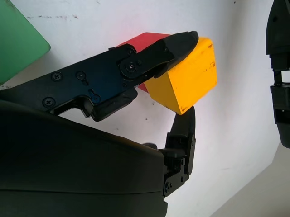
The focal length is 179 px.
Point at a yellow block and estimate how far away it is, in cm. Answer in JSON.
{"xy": [188, 78], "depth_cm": 13.5}
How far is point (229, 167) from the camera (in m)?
0.571
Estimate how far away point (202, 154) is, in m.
0.427
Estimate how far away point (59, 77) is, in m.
0.072
